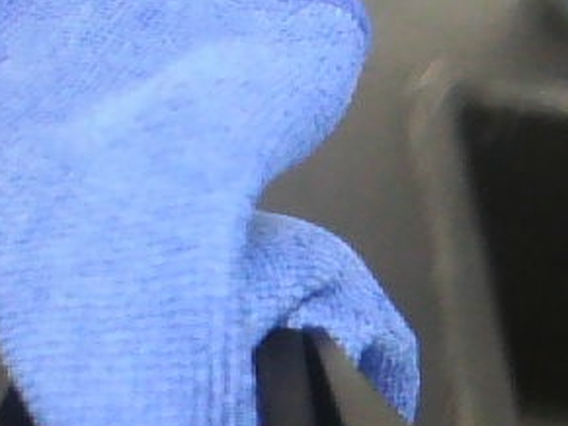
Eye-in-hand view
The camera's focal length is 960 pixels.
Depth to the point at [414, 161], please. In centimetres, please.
The point at [414, 161] sits about 56.5cm away.

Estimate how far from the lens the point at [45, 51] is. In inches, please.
Roughly 4.7in.

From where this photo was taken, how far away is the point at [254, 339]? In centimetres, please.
It's roughly 10.6cm from the lens.

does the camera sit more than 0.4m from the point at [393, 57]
yes

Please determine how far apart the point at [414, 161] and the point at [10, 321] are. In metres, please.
That's roughly 0.478m.

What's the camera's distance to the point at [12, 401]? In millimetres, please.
Looks like 100mm.

